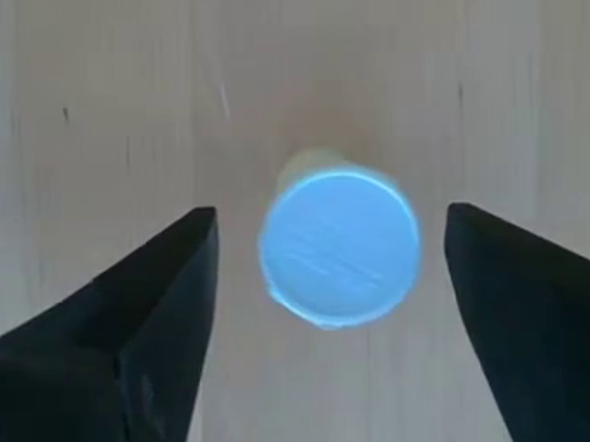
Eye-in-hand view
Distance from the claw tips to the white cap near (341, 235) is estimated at 19mm.
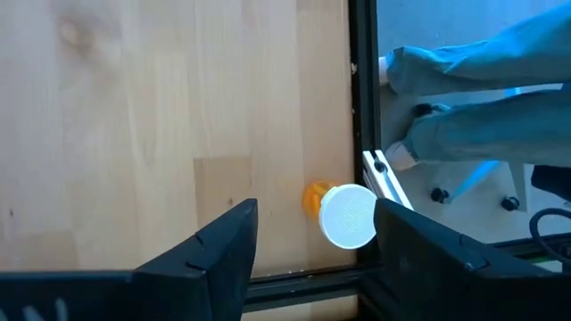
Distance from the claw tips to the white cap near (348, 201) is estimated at 97mm.
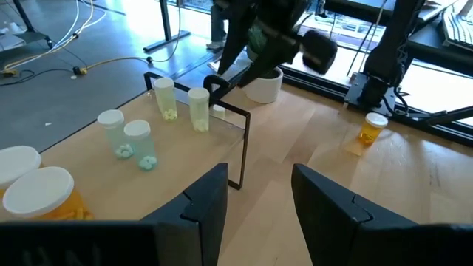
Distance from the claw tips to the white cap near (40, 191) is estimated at 193mm.
